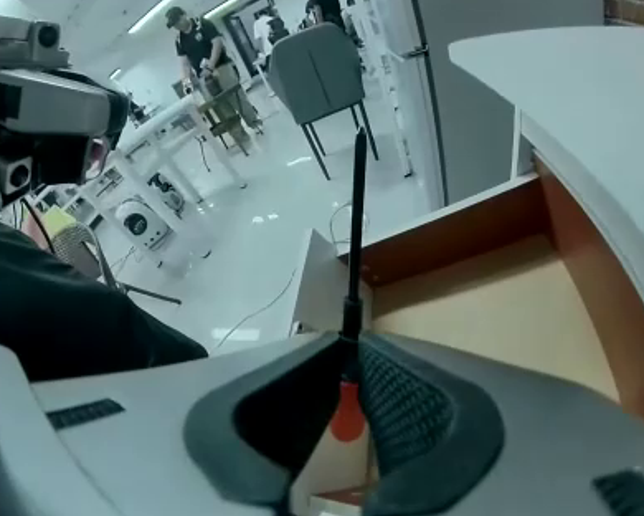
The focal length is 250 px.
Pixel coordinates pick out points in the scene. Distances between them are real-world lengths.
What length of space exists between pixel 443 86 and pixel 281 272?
3.342 ft

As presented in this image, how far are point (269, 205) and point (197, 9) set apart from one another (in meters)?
4.646

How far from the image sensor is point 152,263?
1778mm

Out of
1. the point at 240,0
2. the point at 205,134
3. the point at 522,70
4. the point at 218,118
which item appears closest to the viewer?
the point at 522,70

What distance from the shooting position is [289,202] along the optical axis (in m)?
1.538

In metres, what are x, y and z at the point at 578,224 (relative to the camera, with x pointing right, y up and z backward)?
(0.231, 0.019, -0.158)

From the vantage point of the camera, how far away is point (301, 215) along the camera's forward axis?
4.627ft

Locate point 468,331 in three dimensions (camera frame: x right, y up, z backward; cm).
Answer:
(17.6, -9.7, -27.9)

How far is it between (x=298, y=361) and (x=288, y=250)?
1.211m

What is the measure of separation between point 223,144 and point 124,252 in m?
1.579

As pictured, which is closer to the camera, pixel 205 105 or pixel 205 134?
pixel 205 134

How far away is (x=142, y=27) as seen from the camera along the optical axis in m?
2.792

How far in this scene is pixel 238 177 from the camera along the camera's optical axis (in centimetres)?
185.9

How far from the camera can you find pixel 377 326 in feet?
1.215

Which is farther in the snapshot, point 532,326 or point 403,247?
point 403,247

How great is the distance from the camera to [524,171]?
8.30 inches

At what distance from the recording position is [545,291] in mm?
232

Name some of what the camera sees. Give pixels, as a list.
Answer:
- screwdriver [354,242]
